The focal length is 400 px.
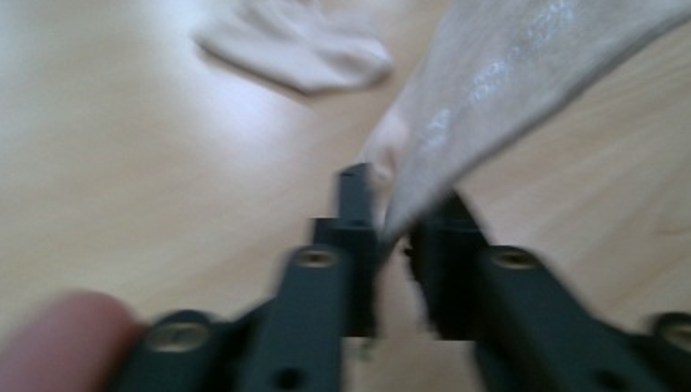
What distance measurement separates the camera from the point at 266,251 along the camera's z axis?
158mm

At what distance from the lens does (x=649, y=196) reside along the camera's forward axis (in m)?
0.172

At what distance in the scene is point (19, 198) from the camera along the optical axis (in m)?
0.178

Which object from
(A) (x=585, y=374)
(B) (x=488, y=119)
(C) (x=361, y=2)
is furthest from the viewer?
(C) (x=361, y=2)

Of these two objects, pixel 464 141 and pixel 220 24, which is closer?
pixel 464 141

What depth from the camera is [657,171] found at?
18.2 centimetres

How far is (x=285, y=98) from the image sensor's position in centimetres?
22.3

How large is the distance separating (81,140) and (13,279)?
0.079 meters

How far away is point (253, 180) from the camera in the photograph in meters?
0.183

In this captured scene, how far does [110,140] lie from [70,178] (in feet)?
0.091

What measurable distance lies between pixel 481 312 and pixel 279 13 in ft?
0.766

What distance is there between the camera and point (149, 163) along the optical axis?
0.627ft

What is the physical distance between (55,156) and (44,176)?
1.4 cm

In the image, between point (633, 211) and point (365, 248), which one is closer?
point (365, 248)

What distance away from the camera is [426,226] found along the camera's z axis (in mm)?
85

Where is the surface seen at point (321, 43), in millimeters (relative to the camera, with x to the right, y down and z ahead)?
(-15, -94, 242)

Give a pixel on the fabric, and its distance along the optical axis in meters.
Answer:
[521, 74], 0.080 meters

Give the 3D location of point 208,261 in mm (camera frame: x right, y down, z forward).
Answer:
(-53, 25, 155)
